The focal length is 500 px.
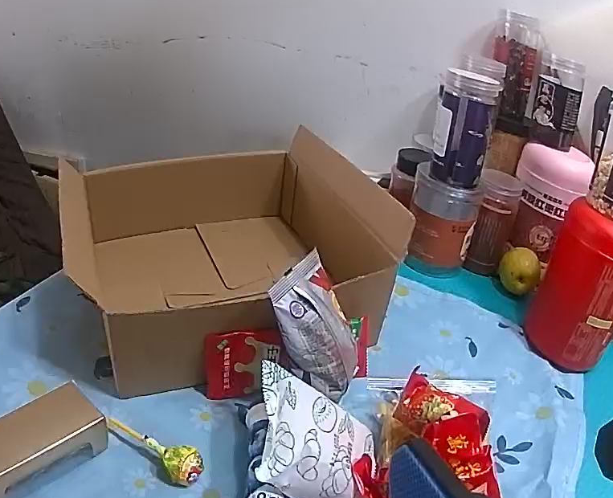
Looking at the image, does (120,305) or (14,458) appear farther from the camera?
(120,305)

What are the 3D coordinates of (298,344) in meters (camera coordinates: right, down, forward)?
(-0.004, 0.062, 0.317)

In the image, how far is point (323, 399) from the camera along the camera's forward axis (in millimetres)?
303

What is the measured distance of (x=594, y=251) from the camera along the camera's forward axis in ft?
1.30

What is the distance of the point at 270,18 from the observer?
703 mm

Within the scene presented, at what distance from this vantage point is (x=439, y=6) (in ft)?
1.99

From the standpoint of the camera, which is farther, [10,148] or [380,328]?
[10,148]

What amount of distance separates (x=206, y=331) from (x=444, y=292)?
286 millimetres

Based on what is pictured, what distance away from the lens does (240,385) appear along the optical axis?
1.180ft

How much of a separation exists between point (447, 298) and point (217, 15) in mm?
555

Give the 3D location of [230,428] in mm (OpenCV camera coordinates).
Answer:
(-51, 130, 338)

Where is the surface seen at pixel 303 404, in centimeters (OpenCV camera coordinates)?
(0.0, 9.3, 28.9)

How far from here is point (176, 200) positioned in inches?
20.85

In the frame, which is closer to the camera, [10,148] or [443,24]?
[443,24]

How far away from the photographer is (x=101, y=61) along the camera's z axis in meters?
0.84

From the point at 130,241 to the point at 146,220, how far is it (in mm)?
29

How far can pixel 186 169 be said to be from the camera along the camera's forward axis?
51.8 centimetres

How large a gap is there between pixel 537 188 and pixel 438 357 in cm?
24.8

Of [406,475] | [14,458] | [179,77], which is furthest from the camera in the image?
[179,77]

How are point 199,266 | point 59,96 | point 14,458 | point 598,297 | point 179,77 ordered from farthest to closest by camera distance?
1. point 59,96
2. point 179,77
3. point 199,266
4. point 598,297
5. point 14,458

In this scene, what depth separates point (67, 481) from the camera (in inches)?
10.60

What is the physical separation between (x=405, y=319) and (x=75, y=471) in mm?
330

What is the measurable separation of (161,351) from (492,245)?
0.41 m
